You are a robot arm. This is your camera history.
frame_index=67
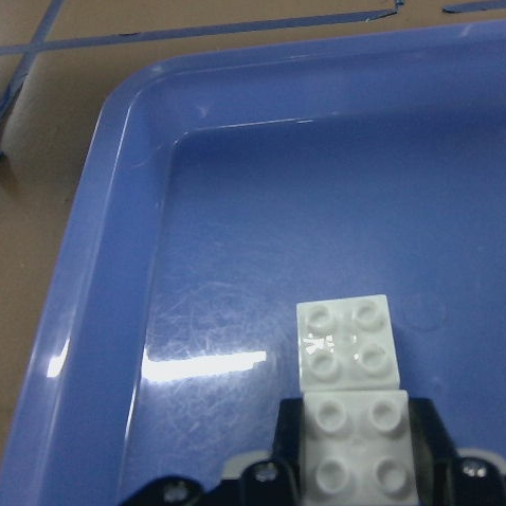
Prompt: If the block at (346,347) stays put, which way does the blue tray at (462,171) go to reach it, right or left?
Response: Left

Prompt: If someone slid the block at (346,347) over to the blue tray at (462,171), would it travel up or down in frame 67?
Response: Up

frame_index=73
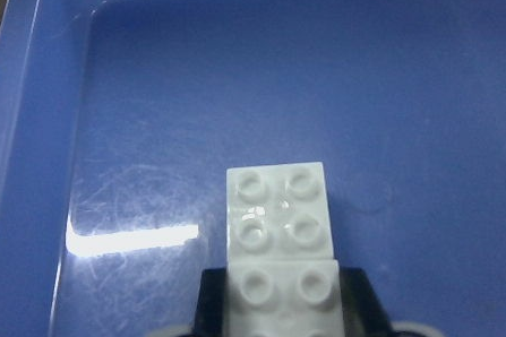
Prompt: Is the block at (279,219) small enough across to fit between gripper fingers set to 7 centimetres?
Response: Yes

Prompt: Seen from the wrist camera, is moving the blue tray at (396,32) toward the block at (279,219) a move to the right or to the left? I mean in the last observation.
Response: Left

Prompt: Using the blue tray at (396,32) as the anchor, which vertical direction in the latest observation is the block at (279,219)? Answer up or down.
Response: Down

